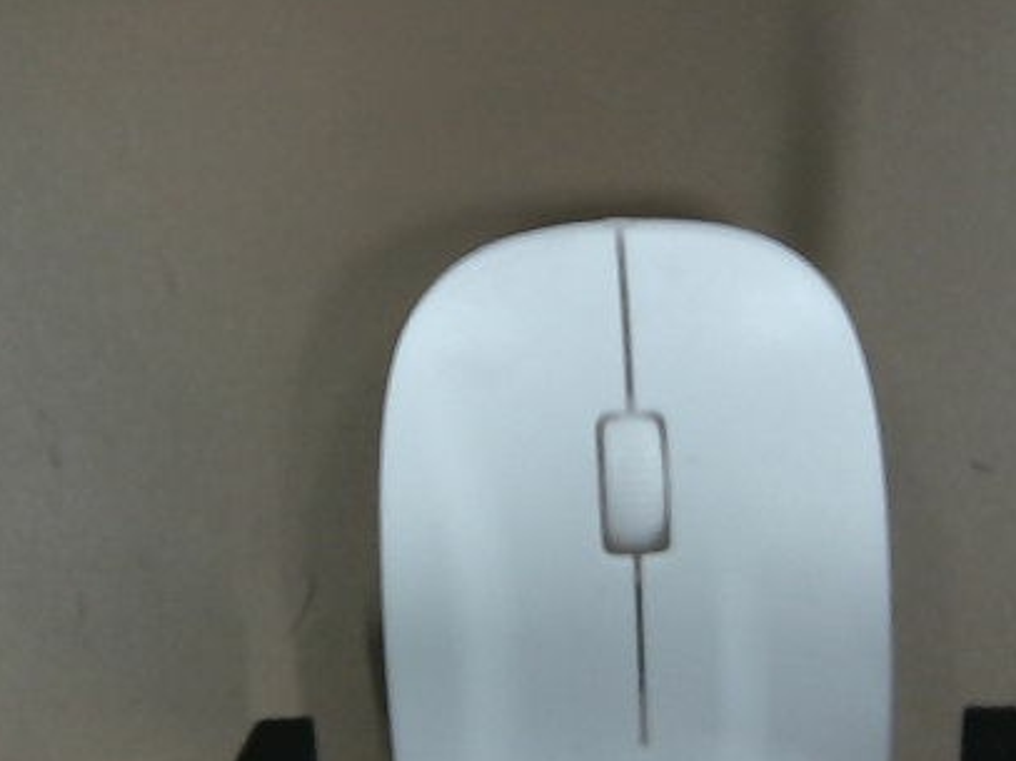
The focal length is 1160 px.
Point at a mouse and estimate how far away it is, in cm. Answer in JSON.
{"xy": [637, 555], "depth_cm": 13.1}
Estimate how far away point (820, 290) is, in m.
0.131
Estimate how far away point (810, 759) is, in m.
0.136
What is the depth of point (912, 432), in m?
0.148
